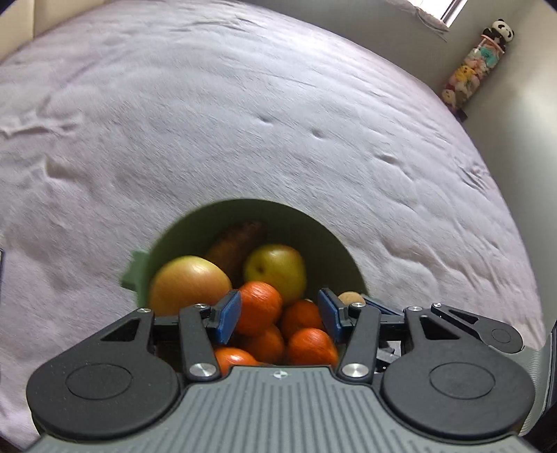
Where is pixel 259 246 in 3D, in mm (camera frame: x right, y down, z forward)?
(-20, 13, 255)

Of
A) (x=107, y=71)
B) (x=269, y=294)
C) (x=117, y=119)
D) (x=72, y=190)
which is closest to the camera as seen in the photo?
(x=269, y=294)

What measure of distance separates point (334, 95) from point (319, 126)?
186mm

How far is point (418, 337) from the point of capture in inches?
2.84

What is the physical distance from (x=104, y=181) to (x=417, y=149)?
2.296ft

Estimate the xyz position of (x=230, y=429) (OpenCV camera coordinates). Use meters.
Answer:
(-0.010, 0.040, 0.042)

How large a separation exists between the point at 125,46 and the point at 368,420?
2.579 feet

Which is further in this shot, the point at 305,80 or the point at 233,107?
the point at 305,80

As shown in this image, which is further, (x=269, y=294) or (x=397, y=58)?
(x=397, y=58)

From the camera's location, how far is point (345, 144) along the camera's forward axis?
0.477m

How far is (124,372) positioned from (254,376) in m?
0.036

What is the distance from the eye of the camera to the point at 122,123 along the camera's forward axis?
0.323 m

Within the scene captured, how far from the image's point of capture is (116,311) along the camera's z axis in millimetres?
208

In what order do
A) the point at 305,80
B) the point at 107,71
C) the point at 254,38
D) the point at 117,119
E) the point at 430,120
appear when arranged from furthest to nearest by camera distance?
the point at 430,120
the point at 254,38
the point at 305,80
the point at 107,71
the point at 117,119

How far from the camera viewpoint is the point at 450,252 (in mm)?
422

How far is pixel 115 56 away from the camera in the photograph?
41.6 centimetres

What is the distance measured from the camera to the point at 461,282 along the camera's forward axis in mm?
394

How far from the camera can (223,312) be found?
4.33 inches

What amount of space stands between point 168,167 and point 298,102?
333 millimetres

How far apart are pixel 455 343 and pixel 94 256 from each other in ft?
0.978

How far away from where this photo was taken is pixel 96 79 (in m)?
0.357

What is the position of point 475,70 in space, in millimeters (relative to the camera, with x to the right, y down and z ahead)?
(1718, -1430, 1444)

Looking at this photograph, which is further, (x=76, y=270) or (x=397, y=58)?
(x=397, y=58)
